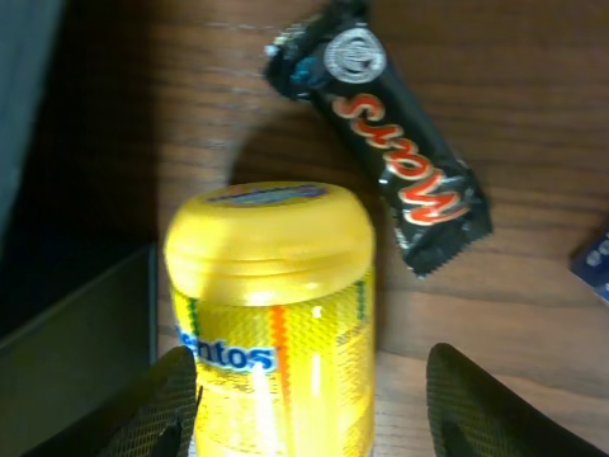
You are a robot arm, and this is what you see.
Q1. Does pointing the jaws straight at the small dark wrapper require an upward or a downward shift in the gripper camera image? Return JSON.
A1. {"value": "up"}

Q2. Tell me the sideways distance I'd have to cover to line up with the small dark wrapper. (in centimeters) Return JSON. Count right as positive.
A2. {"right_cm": 0.7}

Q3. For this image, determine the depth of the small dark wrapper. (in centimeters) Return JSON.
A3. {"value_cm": 11.5}

